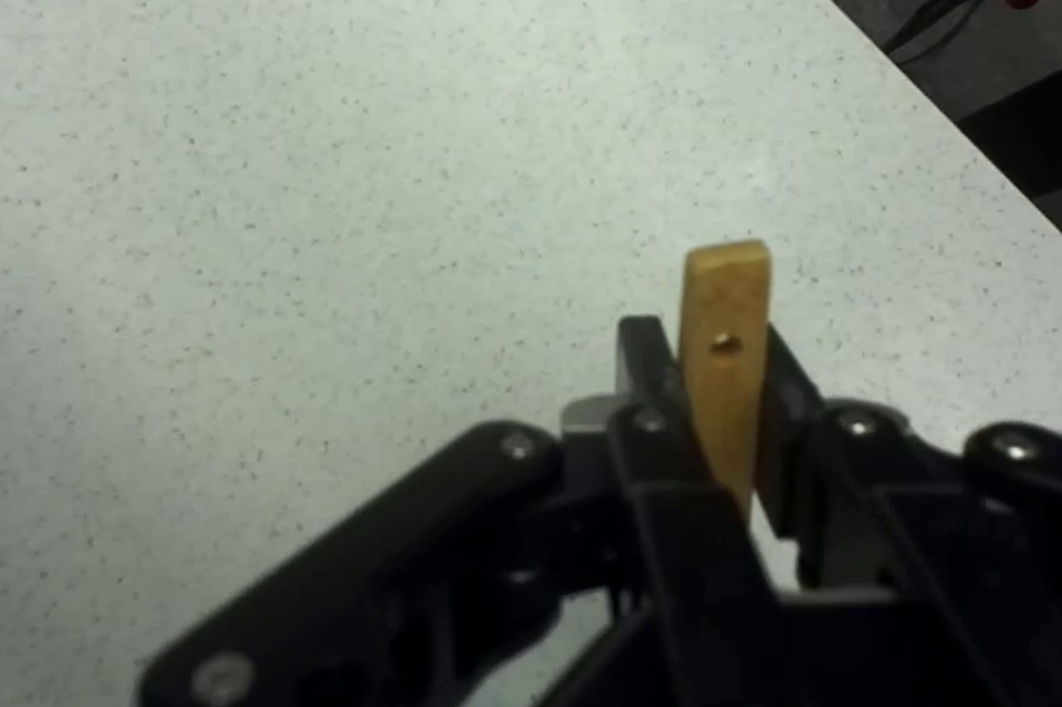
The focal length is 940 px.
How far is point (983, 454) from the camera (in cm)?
11.8
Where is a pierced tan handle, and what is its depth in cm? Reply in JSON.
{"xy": [730, 268], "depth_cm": 14.4}
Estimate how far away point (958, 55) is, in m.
1.30
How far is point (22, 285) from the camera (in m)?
0.29
